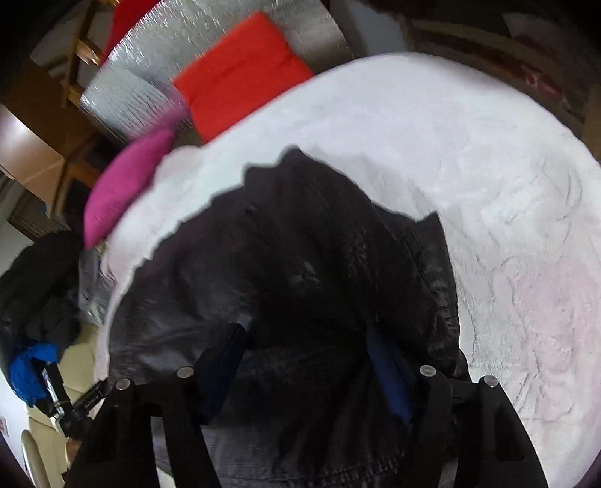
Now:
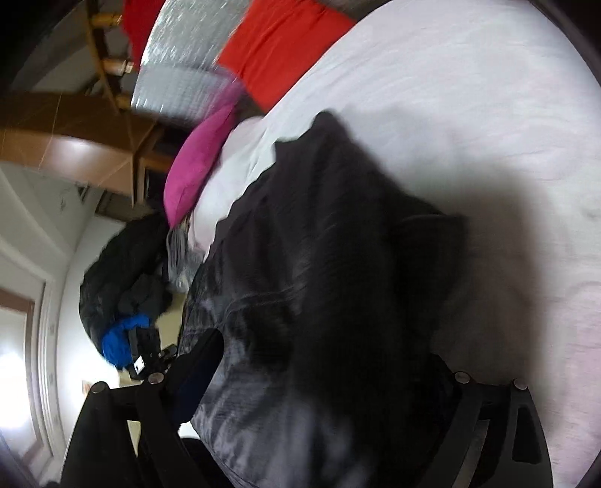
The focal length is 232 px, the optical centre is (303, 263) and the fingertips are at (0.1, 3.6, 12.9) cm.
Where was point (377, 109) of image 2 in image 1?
[342, 153]
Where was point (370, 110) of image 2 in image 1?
[335, 153]
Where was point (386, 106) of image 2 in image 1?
[352, 151]
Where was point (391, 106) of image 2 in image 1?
[357, 152]
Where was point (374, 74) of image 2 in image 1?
[338, 123]
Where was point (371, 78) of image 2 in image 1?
[335, 126]
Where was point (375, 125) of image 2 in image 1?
[341, 166]
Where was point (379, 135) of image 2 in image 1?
[350, 174]
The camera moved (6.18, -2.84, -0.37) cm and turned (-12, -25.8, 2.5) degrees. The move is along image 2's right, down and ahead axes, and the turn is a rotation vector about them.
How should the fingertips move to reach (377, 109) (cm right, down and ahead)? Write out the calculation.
Same point in image 1: (342, 153)
Lens distortion: too large to triangulate
Depth ≈ 16.8 cm
Right of the camera ≈ 6.7 cm
Down from the camera ≈ -14.0 cm
Offset = (right, down, depth) - fingertips = (6.7, -14.0, 16.8) - (0.1, 3.6, 12.9) = (6.6, -17.6, 3.9) cm
Between the fingers? no
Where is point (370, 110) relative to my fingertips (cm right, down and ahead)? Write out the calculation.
Same point in image 1: (335, 153)
Lens distortion: too large to triangulate
Depth ≈ 17.5 cm
Right of the camera ≈ 6.3 cm
Down from the camera ≈ -14.3 cm
Offset = (right, down, depth) - fingertips = (6.3, -14.3, 17.5) - (0.1, 3.6, 12.9) = (6.2, -17.9, 4.6) cm
Between the fingers? no
